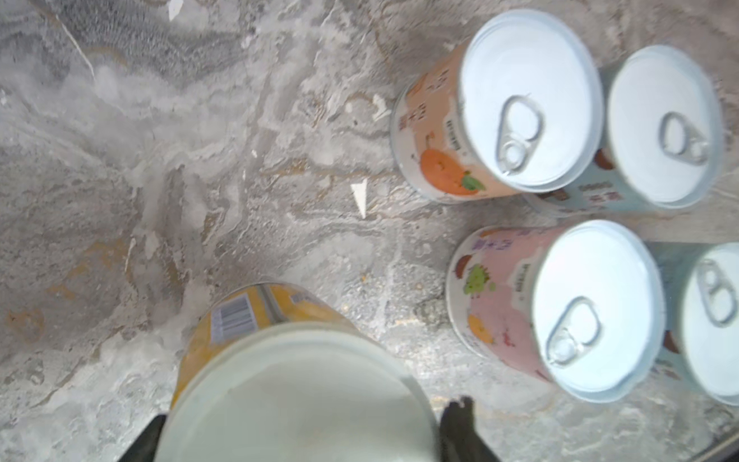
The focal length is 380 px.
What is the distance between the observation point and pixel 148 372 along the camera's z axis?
0.538ft

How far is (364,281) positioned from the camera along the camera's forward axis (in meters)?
0.210

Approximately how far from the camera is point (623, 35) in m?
0.296

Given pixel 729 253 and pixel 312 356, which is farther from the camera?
pixel 729 253

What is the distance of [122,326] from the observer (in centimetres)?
16.0

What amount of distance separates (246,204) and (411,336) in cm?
11.4

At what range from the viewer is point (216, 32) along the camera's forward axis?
17.9 centimetres

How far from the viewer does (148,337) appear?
164mm

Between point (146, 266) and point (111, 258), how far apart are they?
16 millimetres

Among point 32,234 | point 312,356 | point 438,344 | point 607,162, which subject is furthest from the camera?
point 438,344

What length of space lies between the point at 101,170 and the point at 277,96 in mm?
93

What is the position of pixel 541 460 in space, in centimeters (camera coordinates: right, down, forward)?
(10.1, 13.0, 25.6)

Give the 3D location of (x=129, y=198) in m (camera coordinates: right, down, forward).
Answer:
(-0.114, -0.014, 0.161)

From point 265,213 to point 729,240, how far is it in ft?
1.139

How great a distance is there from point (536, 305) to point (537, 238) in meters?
0.031

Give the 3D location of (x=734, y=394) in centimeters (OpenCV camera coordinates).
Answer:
(17.8, 7.5, 22.7)

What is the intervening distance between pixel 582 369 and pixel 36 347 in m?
0.242

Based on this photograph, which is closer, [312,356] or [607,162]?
[312,356]

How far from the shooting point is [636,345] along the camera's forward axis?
0.657 feet

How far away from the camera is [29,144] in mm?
144

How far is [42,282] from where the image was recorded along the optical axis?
0.480 feet

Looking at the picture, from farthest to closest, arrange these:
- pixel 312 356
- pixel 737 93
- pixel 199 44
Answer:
pixel 737 93, pixel 199 44, pixel 312 356

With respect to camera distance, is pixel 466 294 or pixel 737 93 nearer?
pixel 466 294
